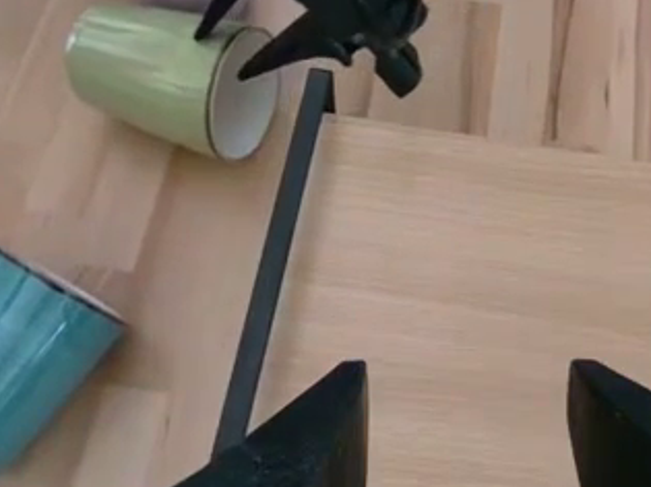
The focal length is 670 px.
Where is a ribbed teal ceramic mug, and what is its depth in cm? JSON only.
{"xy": [15, 337], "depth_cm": 35.7}
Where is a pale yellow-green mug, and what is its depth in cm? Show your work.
Location: (153, 77)
Edge pixels: (66, 55), (274, 101)
Span in the image = √((274 − 66)² + (101 − 55)²) = 213 px
Physical span ≈ 14.2 cm
Distance = focal length × physical span ÷ span in the image = 670 × 14.2 ÷ 213 = 44.7 cm
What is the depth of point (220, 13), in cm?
40.5
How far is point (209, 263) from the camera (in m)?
0.469
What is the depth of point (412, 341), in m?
0.305
